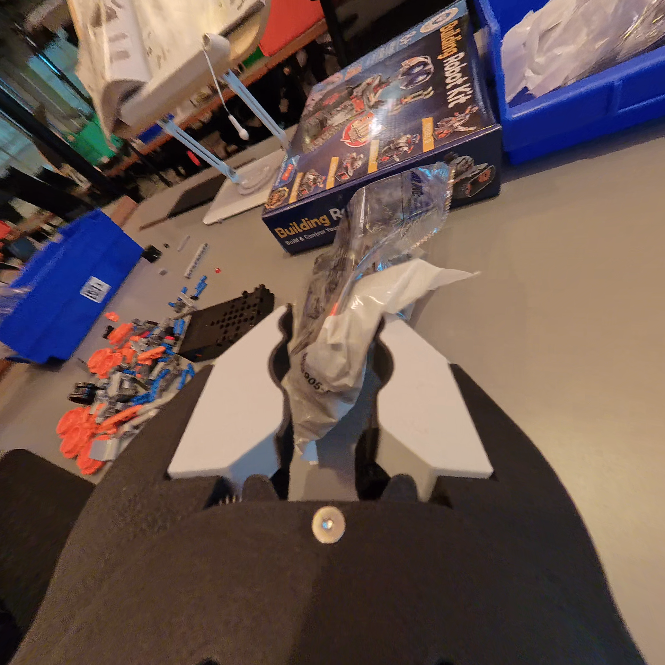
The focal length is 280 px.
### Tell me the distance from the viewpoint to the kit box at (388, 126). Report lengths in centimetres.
Roughly 26.7 centimetres from the viewpoint.

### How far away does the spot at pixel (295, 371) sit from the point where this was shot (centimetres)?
It's about 13.7 centimetres away.

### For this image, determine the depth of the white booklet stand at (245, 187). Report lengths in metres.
About 0.501 metres.

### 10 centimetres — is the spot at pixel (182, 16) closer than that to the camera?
nope

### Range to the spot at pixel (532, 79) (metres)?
Maybe 0.253 metres.

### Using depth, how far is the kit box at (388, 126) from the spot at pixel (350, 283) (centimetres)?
Straight line: 23.0 centimetres.

